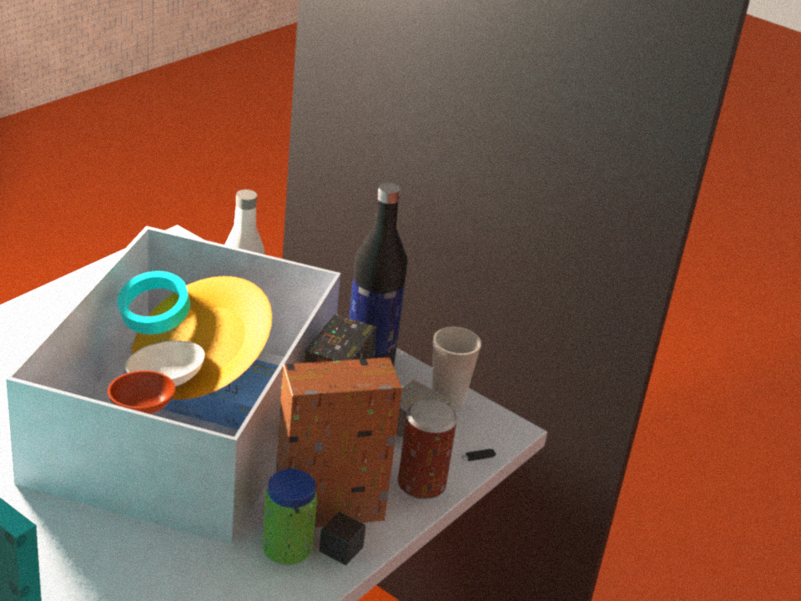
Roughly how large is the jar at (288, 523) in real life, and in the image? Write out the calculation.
Actual span ≈ 11.8 cm
Opposite edges: (286, 563), (293, 469)
Span in the image = √((293 − 286)² + (563 − 469)²) = 94 px
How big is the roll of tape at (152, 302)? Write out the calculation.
Actual span ≈ 9.6 cm
Opposite edges: (119, 311), (188, 294)
Span in the image = √((188 − 119)² + (311 − 294)²) = 71 px
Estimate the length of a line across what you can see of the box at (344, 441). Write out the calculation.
Actual span ≈ 14.4 cm
Opposite edges: (278, 437), (393, 445)
Span in the image = √((393 − 278)² + (445 − 437)²) = 115 px
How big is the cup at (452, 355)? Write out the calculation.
Actual span ≈ 9.9 cm
Opposite edges: (442, 393), (461, 327)
Span in the image = √((461 − 442)² + (393 − 327)²) = 69 px
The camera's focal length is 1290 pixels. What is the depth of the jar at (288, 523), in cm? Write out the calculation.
Distance = focal length × actual span ÷ span in the image = 1290 × 11.8 ÷ 94 = 161.9 cm
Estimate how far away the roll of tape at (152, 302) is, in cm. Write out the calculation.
Distance = focal length × actual span ÷ span in the image = 1290 × 9.6 ÷ 71 = 174.4 cm
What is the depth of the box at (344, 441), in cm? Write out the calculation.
Distance = focal length × actual span ÷ span in the image = 1290 × 14.4 ÷ 115 = 161.5 cm
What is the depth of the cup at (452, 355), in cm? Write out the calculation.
Distance = focal length × actual span ÷ span in the image = 1290 × 9.9 ÷ 69 = 185.1 cm
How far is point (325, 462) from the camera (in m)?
1.596
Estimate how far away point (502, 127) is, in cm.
208.2
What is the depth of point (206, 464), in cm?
155.4
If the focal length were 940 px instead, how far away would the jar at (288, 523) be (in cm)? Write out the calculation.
Distance = focal length × actual span ÷ span in the image = 940 × 11.8 ÷ 94 = 118.0 cm
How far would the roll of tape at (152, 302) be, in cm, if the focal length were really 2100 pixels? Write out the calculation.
Distance = focal length × actual span ÷ span in the image = 2100 × 9.6 ÷ 71 = 283.9 cm
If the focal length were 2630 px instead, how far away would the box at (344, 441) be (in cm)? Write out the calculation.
Distance = focal length × actual span ÷ span in the image = 2630 × 14.4 ÷ 115 = 329.3 cm
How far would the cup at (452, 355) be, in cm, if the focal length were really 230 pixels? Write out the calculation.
Distance = focal length × actual span ÷ span in the image = 230 × 9.9 ÷ 69 = 33.0 cm
